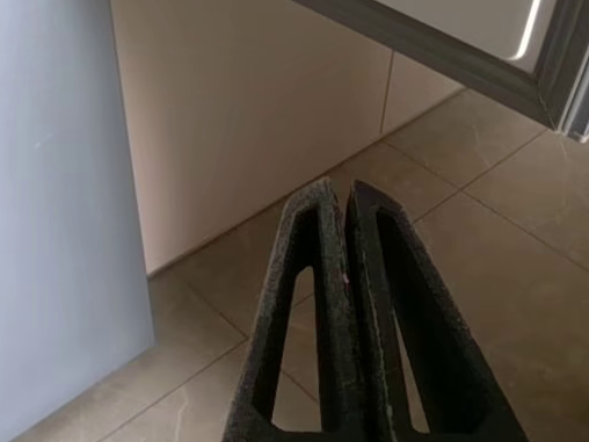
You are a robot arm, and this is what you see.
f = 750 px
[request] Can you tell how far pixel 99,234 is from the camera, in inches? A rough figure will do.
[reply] 40 inches or so.
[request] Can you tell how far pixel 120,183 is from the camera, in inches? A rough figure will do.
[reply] 39 inches or so.
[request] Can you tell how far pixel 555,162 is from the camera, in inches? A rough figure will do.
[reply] 69 inches or so.
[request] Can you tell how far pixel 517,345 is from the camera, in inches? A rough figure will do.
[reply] 53 inches or so.
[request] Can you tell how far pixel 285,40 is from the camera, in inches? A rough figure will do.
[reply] 48 inches or so.
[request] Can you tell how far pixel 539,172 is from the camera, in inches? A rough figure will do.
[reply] 68 inches or so.
